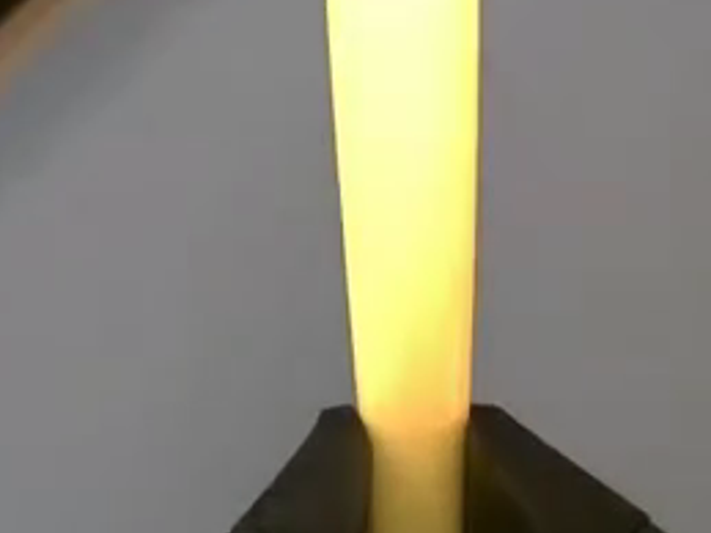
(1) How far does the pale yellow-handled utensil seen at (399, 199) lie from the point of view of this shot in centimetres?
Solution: 10 cm
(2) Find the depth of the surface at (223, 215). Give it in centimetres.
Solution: 18 cm
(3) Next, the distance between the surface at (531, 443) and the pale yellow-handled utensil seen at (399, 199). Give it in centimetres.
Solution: 3 cm
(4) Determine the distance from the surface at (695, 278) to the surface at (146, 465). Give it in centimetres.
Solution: 11 cm
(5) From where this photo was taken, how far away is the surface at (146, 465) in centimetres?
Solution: 16 cm
